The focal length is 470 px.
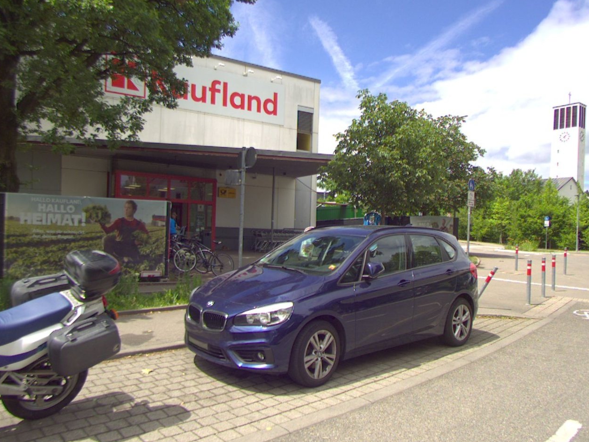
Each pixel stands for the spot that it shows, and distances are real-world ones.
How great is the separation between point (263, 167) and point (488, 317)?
17.7m

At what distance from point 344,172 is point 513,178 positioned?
5167cm

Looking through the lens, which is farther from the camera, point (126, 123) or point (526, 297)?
point (526, 297)

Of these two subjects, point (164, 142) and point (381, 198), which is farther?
point (164, 142)

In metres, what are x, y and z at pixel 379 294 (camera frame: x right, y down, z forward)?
(0.94, 0.78, 5.15)

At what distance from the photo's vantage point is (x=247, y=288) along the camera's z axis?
4.75 meters

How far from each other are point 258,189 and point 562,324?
20.7 meters

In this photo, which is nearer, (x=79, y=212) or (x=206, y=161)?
(x=79, y=212)

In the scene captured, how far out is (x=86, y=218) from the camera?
10643 mm

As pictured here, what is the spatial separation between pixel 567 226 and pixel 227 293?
50616mm

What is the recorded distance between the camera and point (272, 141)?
2769cm

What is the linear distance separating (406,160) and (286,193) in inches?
417

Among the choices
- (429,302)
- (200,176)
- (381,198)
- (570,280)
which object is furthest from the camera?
(200,176)

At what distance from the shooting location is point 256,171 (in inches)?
1043

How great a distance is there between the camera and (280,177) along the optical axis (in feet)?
91.6

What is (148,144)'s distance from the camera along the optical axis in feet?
67.6

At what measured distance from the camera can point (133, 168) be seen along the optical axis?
2343 centimetres

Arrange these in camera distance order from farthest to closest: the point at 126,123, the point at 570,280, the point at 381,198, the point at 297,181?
the point at 297,181 → the point at 381,198 → the point at 570,280 → the point at 126,123

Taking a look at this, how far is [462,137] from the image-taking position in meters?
25.7

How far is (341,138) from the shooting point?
18.2m

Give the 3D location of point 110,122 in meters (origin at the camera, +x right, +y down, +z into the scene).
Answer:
(-3.80, -1.95, 9.52)

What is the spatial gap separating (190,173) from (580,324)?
2049 centimetres

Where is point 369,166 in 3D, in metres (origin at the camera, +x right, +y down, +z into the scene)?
(2.94, -2.07, 18.53)
